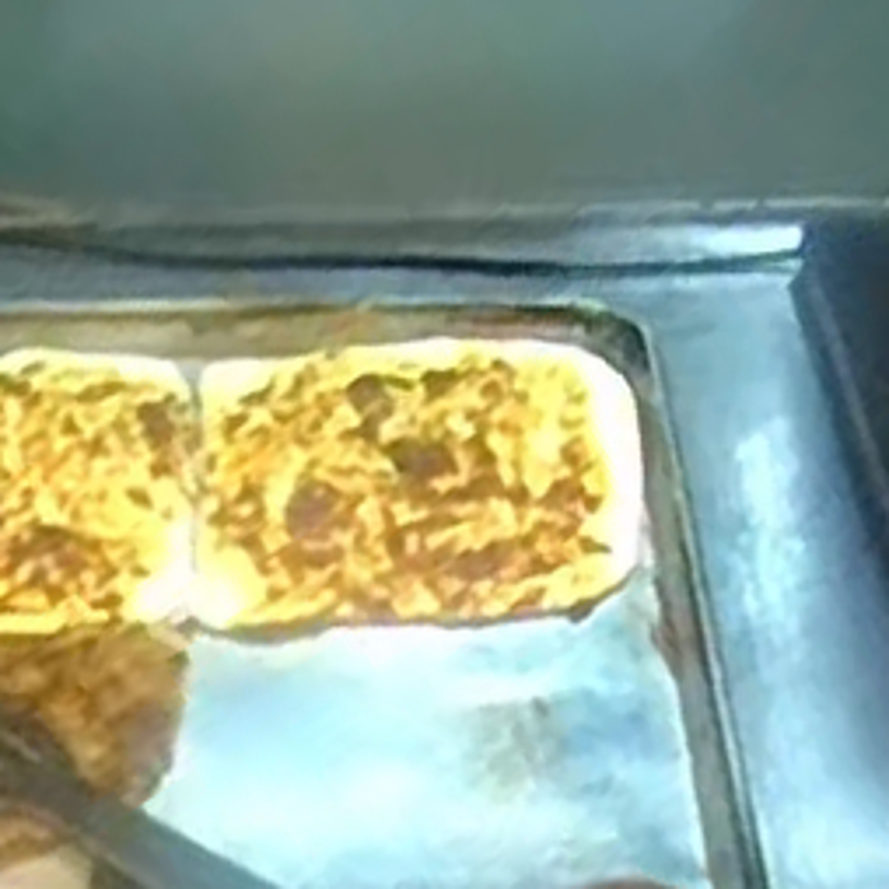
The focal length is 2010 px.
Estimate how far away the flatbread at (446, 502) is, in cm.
86.7
